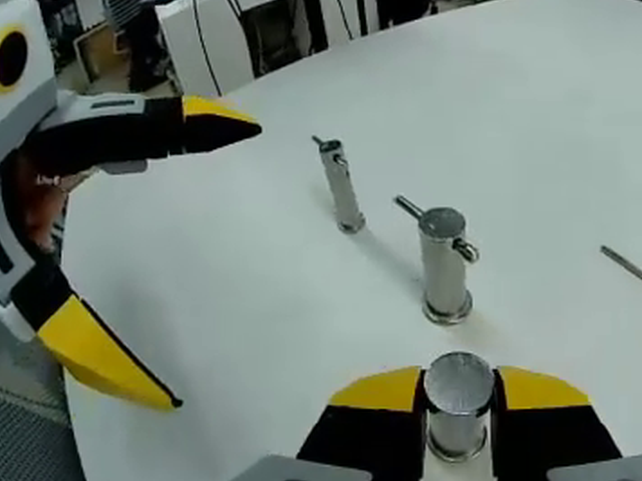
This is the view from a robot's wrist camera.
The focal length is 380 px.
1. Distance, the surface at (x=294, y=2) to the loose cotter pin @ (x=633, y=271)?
229.6 cm
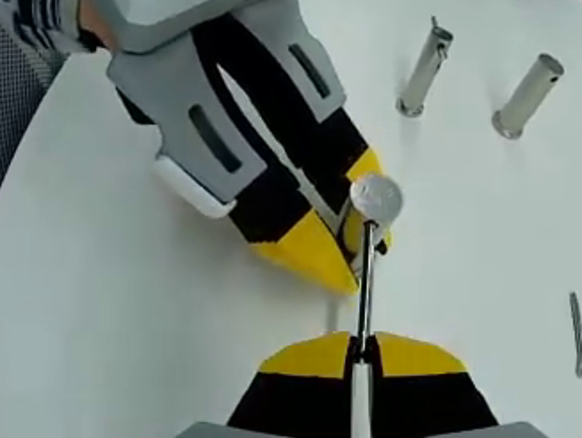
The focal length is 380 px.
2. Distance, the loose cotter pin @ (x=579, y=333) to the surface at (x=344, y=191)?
16.7 cm
